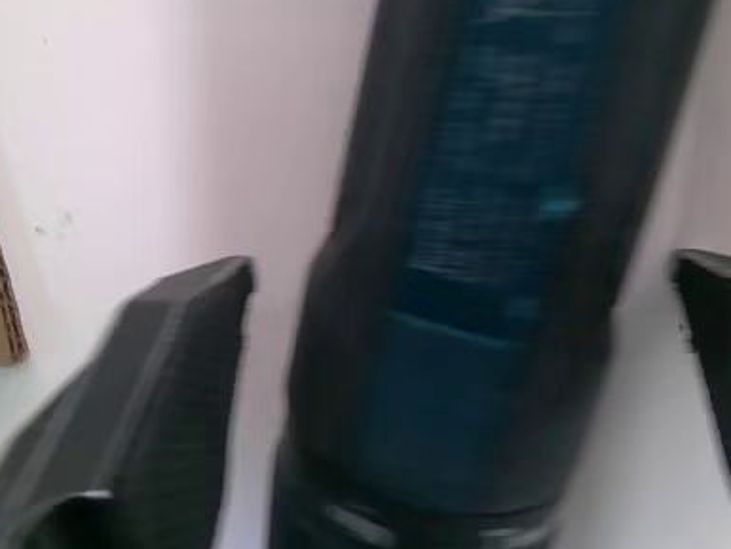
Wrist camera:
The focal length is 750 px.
**Which is nearest the camera out of the spot at pixel <354, 428> and the spot at pixel <16, 189>?**
the spot at pixel <354, 428>

**The spot at pixel <619, 211> and the spot at pixel <718, 397>: distance? Round it.**
0.03 metres

**Does the spot at pixel <365, 405> lie beyond 0.06 metres of the camera?**
yes

**Along the viewing direction, how far away is the spot at pixel <718, 397>? Round it.**
0.09 metres

**Tell me the distance from the camera to the spot at pixel <348, 462>. Round it.**
0.09 metres

